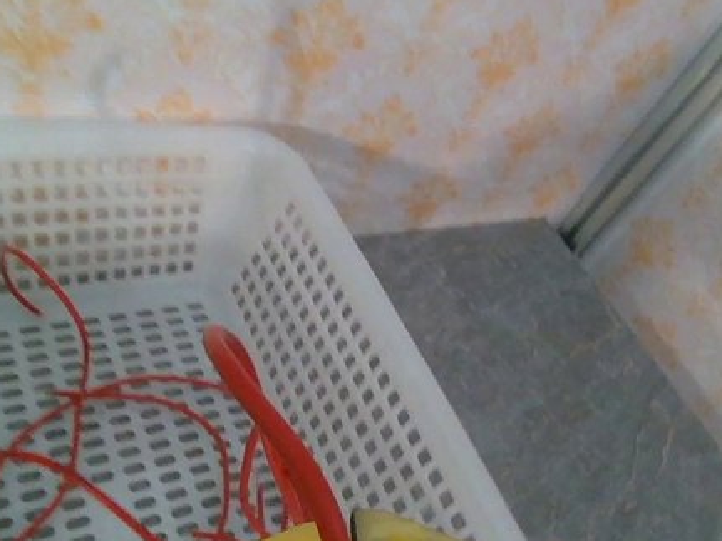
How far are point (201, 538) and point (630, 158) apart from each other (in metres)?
0.482

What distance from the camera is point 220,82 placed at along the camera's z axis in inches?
14.12

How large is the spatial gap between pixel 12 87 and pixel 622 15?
38.4 centimetres

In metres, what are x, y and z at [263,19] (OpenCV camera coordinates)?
(-0.050, -0.128, 0.341)

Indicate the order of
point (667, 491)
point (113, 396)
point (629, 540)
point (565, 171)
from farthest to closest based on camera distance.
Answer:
point (565, 171), point (667, 491), point (629, 540), point (113, 396)

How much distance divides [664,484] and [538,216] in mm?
267

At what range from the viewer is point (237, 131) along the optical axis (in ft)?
1.225

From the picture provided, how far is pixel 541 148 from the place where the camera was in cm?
54.5

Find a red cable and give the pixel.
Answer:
(272, 422)

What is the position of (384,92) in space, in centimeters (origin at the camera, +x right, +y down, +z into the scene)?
(1.4, -11.1, 41.9)

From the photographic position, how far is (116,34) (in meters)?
0.312

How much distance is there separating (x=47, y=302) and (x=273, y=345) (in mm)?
129

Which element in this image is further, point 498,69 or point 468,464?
point 498,69

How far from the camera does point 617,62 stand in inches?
19.62

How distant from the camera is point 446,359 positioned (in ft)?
1.525

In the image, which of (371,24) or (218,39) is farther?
(371,24)

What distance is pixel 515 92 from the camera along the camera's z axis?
0.474 meters

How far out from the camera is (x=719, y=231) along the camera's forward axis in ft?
1.841
